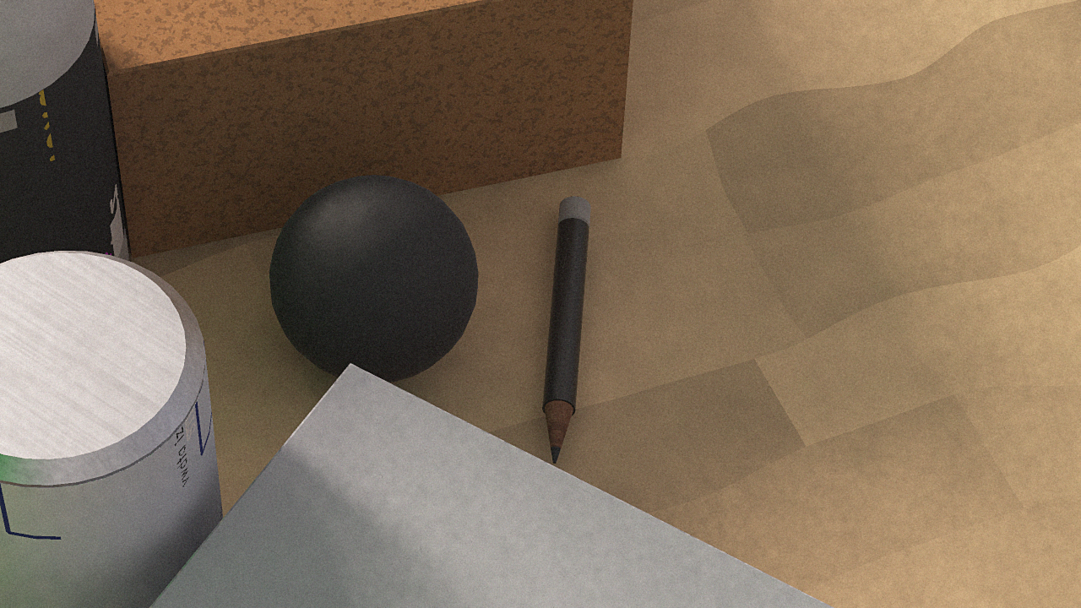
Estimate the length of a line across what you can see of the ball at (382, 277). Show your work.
Actual size ≈ 5.6 cm
Edges: (270, 267), (477, 287)
Size in the image = √((477 − 270)² + (287 − 267)²) = 208 px
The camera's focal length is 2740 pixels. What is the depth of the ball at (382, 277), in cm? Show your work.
Distance = focal length × actual size / size in the image = 2740 × 5.6 / 208 = 73.8 cm
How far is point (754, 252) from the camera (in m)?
0.792
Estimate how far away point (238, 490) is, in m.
0.734
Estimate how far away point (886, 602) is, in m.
0.718
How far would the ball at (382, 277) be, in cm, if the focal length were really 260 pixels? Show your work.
Distance = focal length × actual size / size in the image = 260 × 5.6 / 208 = 7.0 cm
